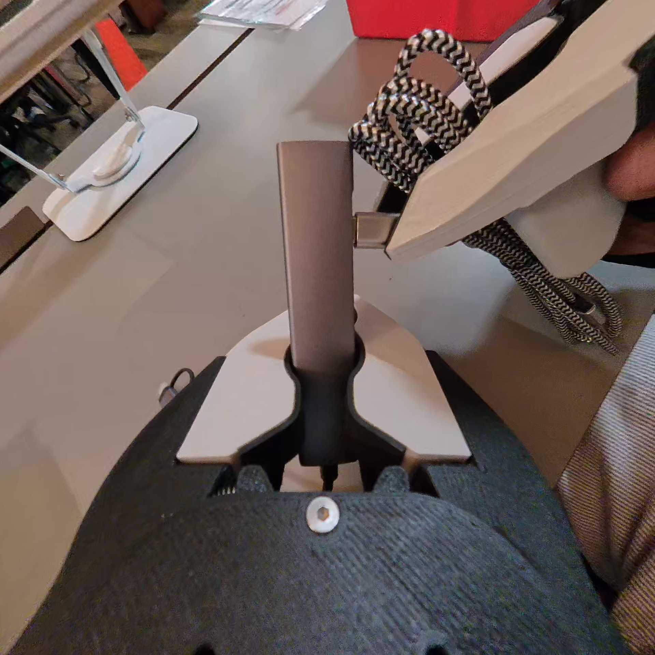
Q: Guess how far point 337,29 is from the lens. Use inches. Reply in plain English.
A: Close to 14.3 inches.
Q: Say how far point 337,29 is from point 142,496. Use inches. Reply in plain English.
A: It's about 20.8 inches.
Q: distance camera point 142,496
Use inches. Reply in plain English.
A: I'd say 2.2 inches.
